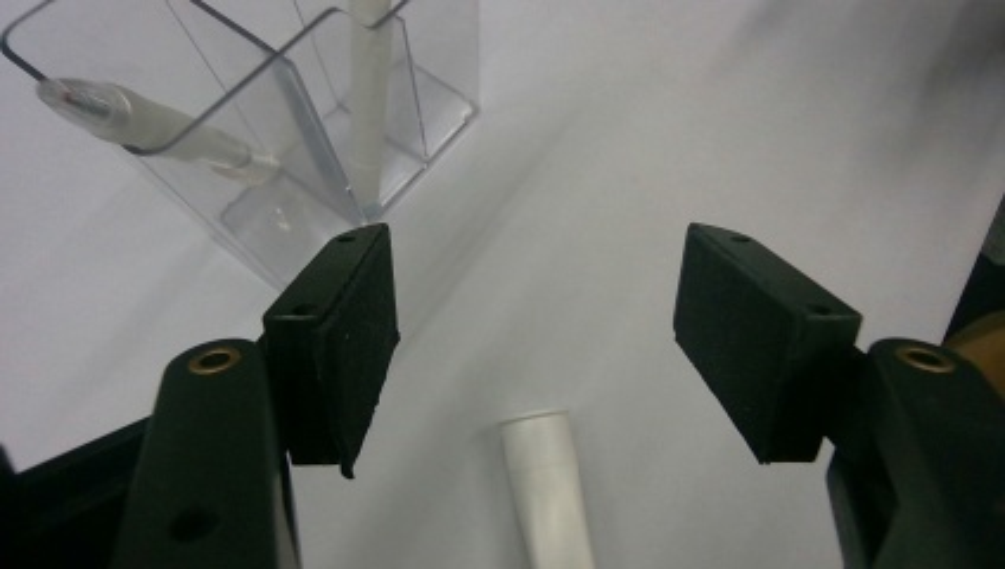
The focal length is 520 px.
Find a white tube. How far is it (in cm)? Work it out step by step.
Location: (541, 465)
Endpoints: (515, 501), (579, 487)
Size in pixels = √((579 − 515)² + (501 − 487)²) = 66 px
Real size ≈ 2.2 cm
Distance = focal length × real size / size in pixels = 520 × 2.2 / 66 = 17.3 cm
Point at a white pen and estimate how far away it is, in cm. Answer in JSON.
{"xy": [131, 122], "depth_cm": 10.7}
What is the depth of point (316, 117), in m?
0.152
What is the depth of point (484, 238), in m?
0.223
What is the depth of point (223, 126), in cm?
12.5
